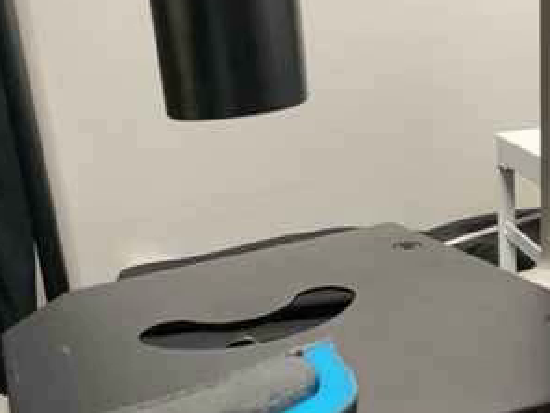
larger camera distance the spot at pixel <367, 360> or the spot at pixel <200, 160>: The spot at pixel <200, 160>.
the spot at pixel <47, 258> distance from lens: 86.7 cm.
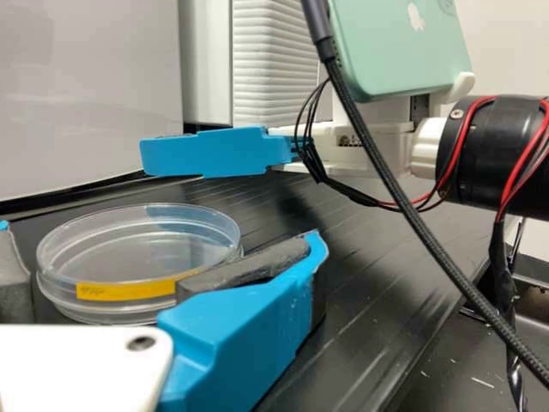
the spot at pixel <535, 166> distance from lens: 18.3 cm.
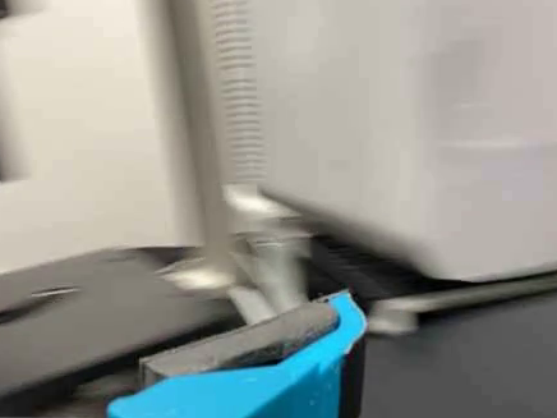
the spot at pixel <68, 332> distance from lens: 30.6 cm.
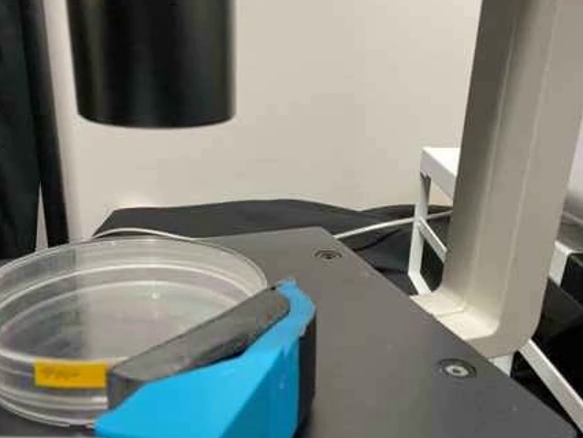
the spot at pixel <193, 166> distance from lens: 82.2 cm.
